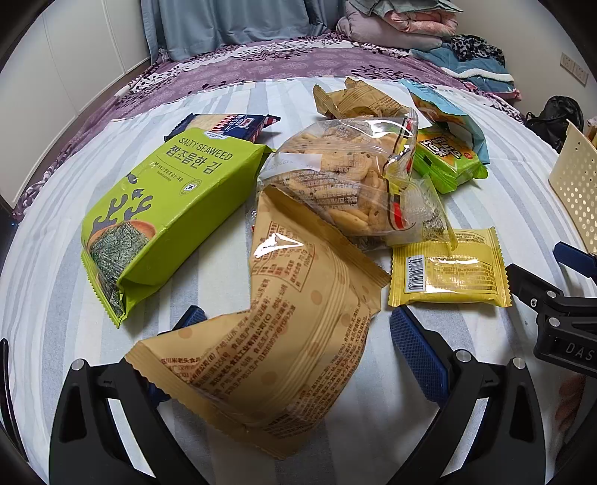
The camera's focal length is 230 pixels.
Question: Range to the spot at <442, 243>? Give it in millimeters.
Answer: 112

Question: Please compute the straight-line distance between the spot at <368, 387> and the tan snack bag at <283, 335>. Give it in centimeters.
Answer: 5.8

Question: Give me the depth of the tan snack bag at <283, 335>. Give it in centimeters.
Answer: 6.4

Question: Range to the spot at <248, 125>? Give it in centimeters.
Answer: 18.1

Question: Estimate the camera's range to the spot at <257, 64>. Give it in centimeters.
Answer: 61.8

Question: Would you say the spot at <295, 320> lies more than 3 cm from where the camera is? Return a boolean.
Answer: true

